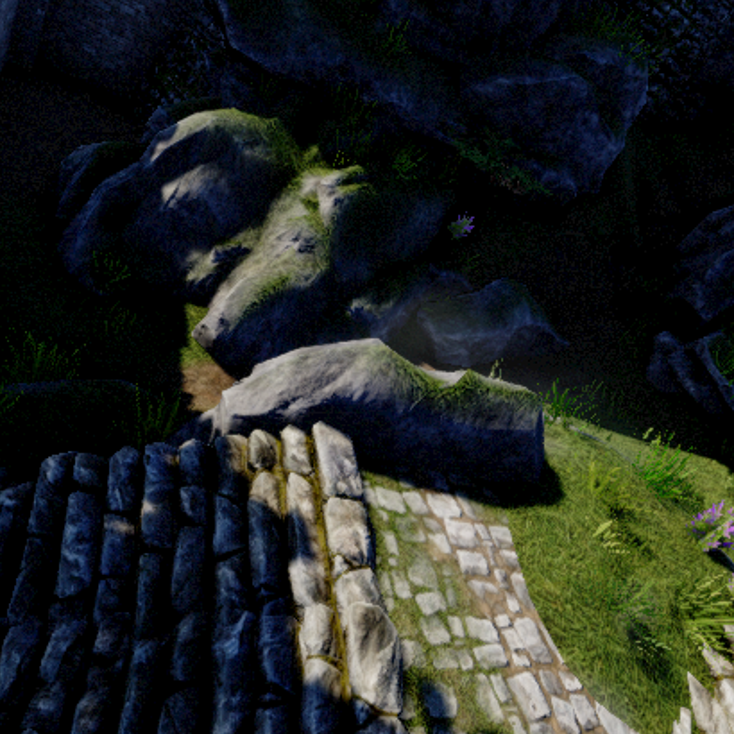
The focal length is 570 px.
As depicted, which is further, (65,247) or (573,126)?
(573,126)

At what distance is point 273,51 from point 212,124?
7.60ft

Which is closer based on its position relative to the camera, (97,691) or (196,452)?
(97,691)

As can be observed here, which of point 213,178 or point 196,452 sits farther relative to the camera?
point 213,178

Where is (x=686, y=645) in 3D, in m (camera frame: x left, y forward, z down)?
(-3.36, 6.66, 2.91)

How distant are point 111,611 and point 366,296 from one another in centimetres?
696

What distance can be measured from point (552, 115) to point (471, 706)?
11667 millimetres

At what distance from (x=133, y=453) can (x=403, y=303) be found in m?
6.71

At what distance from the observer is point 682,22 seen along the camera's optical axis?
16296mm

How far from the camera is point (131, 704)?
4168 mm

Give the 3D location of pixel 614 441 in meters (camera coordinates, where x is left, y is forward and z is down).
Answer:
(-4.34, 10.68, 1.26)

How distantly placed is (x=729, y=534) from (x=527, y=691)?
3.81m

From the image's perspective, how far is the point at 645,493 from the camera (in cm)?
806

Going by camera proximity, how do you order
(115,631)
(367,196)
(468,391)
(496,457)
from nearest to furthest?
1. (115,631)
2. (468,391)
3. (496,457)
4. (367,196)

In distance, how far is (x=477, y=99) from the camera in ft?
40.0

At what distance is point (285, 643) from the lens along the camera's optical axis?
4620mm

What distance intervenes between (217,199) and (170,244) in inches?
43.3

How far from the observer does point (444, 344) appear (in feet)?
37.8

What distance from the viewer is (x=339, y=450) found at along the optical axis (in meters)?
5.79

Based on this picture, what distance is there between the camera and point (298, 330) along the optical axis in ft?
31.9

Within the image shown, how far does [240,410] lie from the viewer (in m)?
5.81

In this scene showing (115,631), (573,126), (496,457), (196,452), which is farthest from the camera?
(573,126)

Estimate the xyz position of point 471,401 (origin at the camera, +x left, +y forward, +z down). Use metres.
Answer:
(-1.12, 6.44, 0.35)
